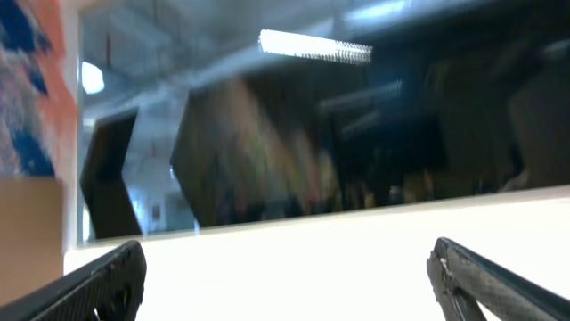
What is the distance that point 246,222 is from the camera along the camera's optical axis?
2.491ft

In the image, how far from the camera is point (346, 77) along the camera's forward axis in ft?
2.275

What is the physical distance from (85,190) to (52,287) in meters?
1.160

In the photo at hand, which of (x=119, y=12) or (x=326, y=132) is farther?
(x=119, y=12)

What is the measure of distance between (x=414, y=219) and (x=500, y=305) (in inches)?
23.07

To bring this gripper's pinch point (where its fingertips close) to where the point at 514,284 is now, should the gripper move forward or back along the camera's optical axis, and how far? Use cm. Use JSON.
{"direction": "back", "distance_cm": 3.2}

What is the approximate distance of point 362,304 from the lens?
1.996 ft

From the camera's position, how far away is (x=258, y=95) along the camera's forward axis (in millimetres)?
785

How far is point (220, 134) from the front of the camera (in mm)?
823

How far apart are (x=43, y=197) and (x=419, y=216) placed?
3.719ft

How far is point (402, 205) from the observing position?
615mm

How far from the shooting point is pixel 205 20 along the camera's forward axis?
889 millimetres

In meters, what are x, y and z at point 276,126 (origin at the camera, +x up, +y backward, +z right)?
(0.086, -0.755, -0.015)

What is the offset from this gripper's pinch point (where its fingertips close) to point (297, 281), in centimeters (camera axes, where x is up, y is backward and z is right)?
(-24.8, -57.3, 3.4)

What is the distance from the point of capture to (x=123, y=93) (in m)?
0.998

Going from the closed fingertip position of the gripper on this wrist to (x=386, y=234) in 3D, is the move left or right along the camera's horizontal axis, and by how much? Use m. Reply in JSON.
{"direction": "right", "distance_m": 0.220}

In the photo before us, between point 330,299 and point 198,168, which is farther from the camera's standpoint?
point 198,168

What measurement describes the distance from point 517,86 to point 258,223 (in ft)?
2.064

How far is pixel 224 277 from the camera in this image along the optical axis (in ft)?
2.424

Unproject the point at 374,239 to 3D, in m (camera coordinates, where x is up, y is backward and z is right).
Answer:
(-0.172, -0.618, 0.198)

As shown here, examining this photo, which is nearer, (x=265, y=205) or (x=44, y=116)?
(x=265, y=205)

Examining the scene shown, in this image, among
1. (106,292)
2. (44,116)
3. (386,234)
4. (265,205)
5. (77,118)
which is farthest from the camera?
(77,118)

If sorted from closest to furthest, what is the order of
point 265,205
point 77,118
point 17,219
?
point 265,205, point 17,219, point 77,118

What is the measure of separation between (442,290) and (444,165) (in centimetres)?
58.3

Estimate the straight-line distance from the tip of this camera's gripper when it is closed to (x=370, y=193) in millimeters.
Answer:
586

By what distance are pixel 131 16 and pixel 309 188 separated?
2.968ft

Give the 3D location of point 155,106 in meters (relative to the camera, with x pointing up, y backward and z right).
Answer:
(0.170, -0.933, -0.411)
